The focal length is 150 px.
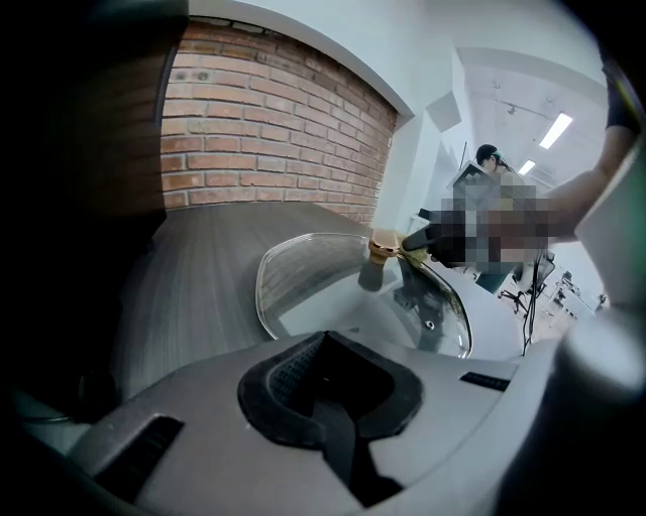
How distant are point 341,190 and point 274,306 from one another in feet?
2.583

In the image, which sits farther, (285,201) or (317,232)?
(285,201)

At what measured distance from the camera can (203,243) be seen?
232mm

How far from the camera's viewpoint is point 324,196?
0.747 m

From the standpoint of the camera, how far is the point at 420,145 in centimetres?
74.4

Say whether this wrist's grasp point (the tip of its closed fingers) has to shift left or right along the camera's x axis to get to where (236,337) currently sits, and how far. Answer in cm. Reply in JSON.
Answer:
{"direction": "left", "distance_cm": 8.3}

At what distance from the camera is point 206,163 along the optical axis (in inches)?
14.94

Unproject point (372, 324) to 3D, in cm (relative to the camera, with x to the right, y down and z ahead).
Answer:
(5.2, 7.2, 14.9)

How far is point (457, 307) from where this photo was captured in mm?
174

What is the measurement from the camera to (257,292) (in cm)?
16.0

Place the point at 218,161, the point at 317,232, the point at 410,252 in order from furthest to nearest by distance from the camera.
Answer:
the point at 218,161 > the point at 317,232 > the point at 410,252

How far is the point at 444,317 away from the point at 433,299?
0.034 meters

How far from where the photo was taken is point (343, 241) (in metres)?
0.331

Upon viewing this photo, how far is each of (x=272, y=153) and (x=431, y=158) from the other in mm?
1141

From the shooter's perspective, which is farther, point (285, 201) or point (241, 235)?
point (285, 201)

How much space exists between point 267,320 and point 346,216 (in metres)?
0.873

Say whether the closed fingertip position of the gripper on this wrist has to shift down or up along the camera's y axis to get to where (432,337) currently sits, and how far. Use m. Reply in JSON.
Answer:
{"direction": "down", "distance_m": 0.040}

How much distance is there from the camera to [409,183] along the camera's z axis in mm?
851

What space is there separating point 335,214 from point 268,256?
0.401 meters

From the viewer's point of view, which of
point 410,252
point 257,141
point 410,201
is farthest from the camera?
point 410,201

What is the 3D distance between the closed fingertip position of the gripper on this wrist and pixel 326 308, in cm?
4.9

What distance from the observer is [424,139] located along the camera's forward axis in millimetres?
741

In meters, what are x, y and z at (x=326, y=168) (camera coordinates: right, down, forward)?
(0.015, -0.424, 0.676)

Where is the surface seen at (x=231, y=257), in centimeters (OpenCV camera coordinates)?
(-14.0, 0.2, 21.2)

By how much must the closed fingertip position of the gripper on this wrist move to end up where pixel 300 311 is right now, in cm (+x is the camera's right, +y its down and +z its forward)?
(-3.2, 0.4, 4.0)

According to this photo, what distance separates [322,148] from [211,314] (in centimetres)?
74.1
